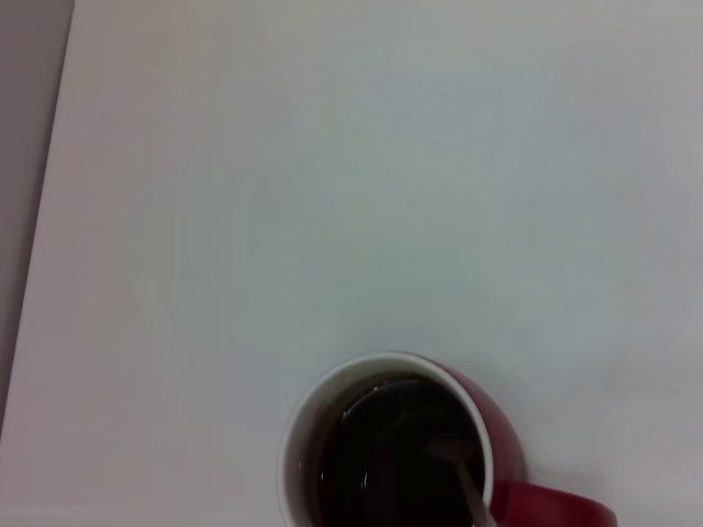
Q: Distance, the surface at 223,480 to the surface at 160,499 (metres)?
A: 0.036 metres.
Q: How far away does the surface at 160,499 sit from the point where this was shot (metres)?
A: 0.344 metres.
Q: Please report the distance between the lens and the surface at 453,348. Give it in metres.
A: 0.324 metres.
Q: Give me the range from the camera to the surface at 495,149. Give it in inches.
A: 13.9 inches.
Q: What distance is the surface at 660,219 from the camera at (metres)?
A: 0.316 metres.
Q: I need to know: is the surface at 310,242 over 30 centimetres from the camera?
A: Yes.
